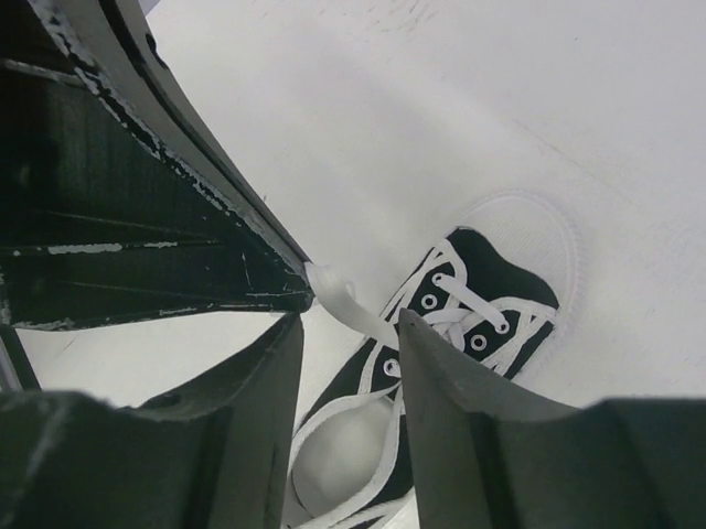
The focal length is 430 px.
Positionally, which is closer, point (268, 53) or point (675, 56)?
point (675, 56)

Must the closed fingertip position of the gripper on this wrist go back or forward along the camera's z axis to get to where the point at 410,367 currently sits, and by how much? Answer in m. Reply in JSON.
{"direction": "back", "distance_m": 0.036}

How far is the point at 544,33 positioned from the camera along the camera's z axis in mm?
316

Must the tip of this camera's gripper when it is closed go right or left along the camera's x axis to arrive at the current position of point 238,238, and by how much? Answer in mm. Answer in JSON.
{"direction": "left", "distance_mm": 30}

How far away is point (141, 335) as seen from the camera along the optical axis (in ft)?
1.208

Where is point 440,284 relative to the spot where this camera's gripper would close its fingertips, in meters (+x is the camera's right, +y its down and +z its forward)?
(0.050, -0.009, 0.094)

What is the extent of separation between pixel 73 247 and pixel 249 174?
0.936 ft

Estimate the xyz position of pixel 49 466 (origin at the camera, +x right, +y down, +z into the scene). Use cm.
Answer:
(-2.2, 1.4, 3.1)

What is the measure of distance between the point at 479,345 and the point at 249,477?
0.601 ft

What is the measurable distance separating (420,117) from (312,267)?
0.793ft

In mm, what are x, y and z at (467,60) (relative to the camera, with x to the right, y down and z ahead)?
(87, -163, 331)

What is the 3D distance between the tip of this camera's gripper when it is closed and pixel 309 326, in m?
0.175

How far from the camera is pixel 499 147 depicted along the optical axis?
0.307 metres

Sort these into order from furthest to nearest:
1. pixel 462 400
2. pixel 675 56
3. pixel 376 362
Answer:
pixel 675 56, pixel 376 362, pixel 462 400

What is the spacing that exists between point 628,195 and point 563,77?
9.8cm

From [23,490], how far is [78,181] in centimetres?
8.9

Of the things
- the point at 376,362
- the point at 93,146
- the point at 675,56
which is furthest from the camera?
the point at 675,56

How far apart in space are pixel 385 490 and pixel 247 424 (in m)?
0.173

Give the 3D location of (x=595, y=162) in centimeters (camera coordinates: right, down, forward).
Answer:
(15.9, -7.1, 28.3)

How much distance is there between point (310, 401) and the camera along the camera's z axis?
1.002 feet

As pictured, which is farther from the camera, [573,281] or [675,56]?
[675,56]

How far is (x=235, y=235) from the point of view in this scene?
11.7 centimetres

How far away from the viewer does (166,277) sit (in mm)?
120

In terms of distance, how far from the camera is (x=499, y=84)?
318 millimetres

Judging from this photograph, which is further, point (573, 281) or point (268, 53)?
point (268, 53)

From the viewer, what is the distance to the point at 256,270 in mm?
125

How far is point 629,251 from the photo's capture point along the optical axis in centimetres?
26.3
